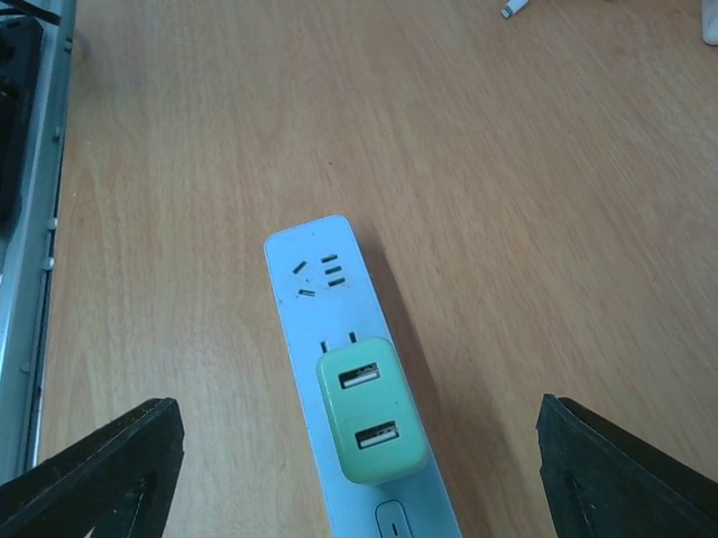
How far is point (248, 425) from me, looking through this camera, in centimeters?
20.2 cm.

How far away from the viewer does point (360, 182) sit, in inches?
10.1 in.

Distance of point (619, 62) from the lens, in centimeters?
28.0 cm.

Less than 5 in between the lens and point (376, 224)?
No.

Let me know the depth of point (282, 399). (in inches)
8.1 in.

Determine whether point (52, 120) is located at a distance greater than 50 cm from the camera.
No.

